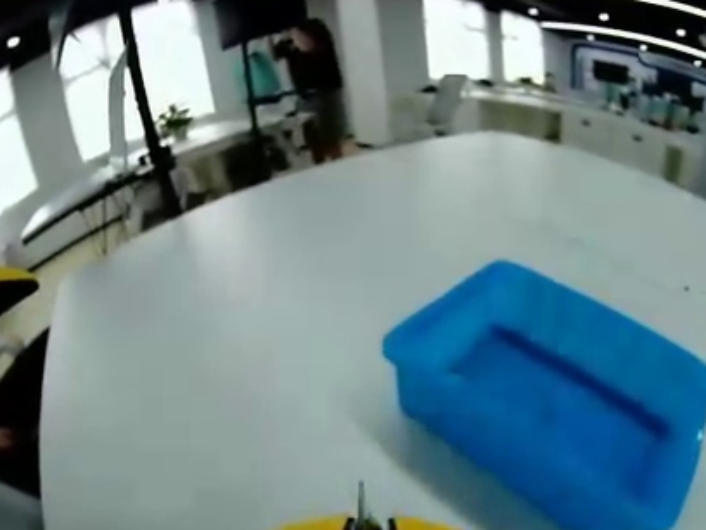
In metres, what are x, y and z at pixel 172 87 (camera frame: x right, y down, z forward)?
(-1.767, -1.851, 3.035)

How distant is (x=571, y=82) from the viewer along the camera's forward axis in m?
4.11

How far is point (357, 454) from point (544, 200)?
0.46 m

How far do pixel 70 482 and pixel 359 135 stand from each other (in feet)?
12.63

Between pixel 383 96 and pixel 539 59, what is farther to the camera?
pixel 539 59

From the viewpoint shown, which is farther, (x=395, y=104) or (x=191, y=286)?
(x=395, y=104)

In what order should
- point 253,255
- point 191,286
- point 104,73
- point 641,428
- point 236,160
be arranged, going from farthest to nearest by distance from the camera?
point 104,73, point 236,160, point 253,255, point 191,286, point 641,428

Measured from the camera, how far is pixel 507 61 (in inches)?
165.03

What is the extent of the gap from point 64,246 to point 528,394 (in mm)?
3918

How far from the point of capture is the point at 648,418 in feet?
0.54

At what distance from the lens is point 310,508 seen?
15.7 cm

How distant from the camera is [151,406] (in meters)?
0.23

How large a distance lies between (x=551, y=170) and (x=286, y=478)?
700 millimetres

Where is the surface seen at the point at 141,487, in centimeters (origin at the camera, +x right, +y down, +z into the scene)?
(-13.8, 13.2, 17.1)

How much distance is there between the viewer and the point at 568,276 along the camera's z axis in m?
0.31

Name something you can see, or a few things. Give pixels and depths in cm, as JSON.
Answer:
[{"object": "blue container", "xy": [552, 388], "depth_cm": 20.1}]

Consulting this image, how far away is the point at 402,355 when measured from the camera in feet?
0.57

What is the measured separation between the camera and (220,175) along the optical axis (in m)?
2.49
